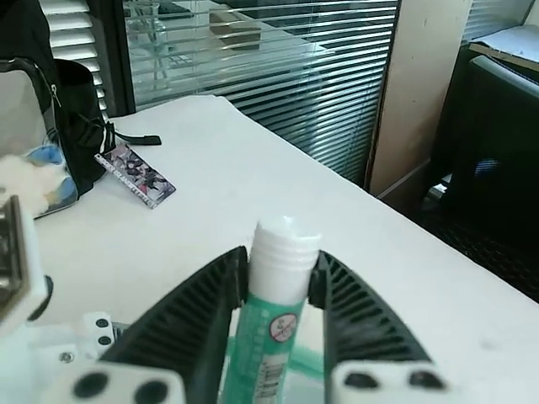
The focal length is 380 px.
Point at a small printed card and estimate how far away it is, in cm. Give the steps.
Position in the image: (136, 175)
Edges: (111, 151), (164, 199)
Apparent span = √((164 - 111)² + (199 - 151)²) = 72 px
True span ≈ 8.7 cm
Distance from the camera = focal length × true span / apparent span = 380 × 8.7 / 72 = 45.9 cm
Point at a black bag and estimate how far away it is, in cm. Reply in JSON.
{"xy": [72, 109], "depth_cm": 42.8}
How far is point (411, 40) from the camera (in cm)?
105.7
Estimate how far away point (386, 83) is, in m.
1.08
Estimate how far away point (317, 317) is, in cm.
34.9
